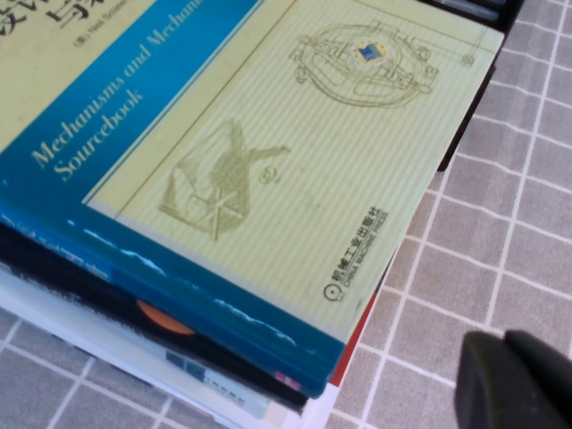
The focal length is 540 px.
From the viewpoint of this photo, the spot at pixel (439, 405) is 28.0 cm away.
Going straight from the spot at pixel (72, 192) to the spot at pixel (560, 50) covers 38.3 cm.
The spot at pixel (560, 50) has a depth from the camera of 42.0 cm.
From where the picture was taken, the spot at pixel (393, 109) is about 22.8 cm away.
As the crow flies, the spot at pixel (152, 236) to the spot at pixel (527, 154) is 27.5 cm.
